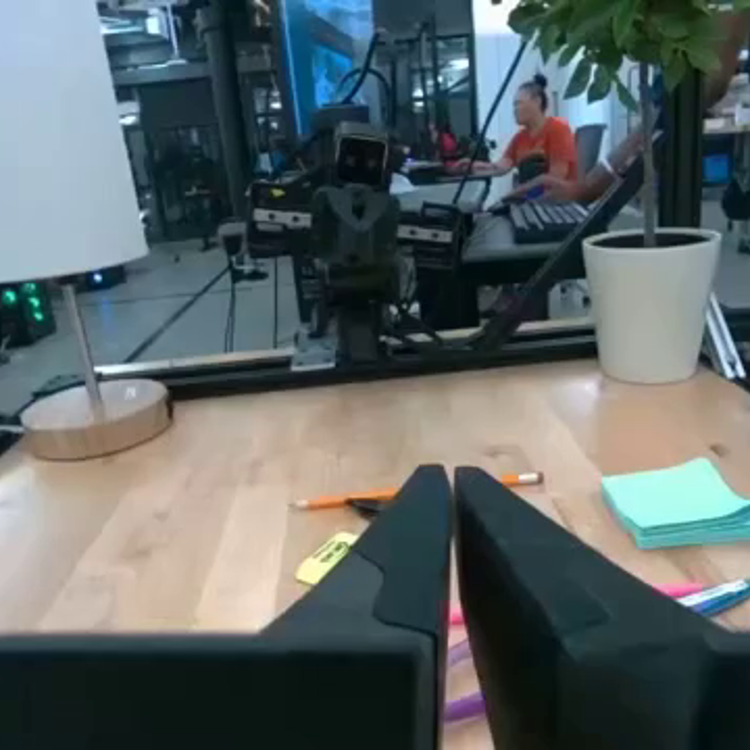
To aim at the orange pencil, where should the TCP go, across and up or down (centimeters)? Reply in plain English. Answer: 6.6 centimeters to the left and 19.9 centimeters down should do it.
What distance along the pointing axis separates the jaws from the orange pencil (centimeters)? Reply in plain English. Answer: About 34.2 centimeters, forward only.
